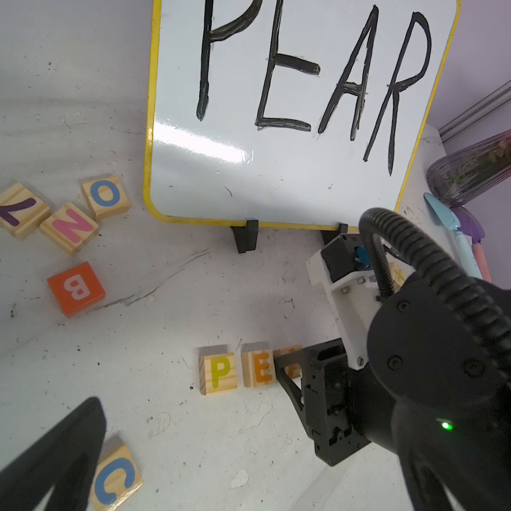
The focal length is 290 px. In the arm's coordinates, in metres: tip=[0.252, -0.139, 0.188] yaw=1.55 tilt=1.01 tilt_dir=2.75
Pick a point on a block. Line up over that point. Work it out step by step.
Block: at (16, 210)
Spot straight below the gripper: (146, 405)
Error right in the image ≈ -0.117 m
Error up in the image ≈ 0.124 m
Image right, in the arm's axes = (cos(yaw), sin(yaw)) = (cos(1.55), sin(1.55)) = (0.021, 1.000)
Image up, in the arm's axes = (-sin(yaw), cos(yaw)) = (-1.000, 0.021)
Move = error right × image right + error up × image up = -0.117 × (0.021, 1.000) + 0.124 × (-1.000, 0.021) = (-0.126, -0.114) m
Goal = tip + move = (0.252, -0.139) + (-0.126, -0.114) = (0.126, -0.253) m
Distance to move = √((-0.126)² + (-0.114)²) = 0.170 m
Lined up before moving (within 0.02 m)? 0.170 ≥ 0.02, so no
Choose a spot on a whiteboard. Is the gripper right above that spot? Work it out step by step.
Whiteboard: at (240, 162)
Spot straight below the gripper: (146, 405)
Error right in the image ≈ 0.046 m
Error up in the image ≈ 0.200 m
Image right, in the arm's axes = (cos(yaw), sin(yaw)) = (cos(1.55), sin(1.55)) = (0.021, 1.000)
Image up, in the arm's axes = (-sin(yaw), cos(yaw)) = (-1.000, 0.021)
Move = error right × image right + error up × image up = 0.046 × (0.021, 1.000) + 0.200 × (-1.000, 0.021) = (-0.199, 0.050) m
Goal = tip + move = (0.252, -0.139) + (-0.199, 0.050) = (0.053, -0.089) m
Distance to move = √((-0.199)² + 0.050²) = 0.205 m
Lined up (within 0.02 m)? 0.205 ≥ 0.02, so no
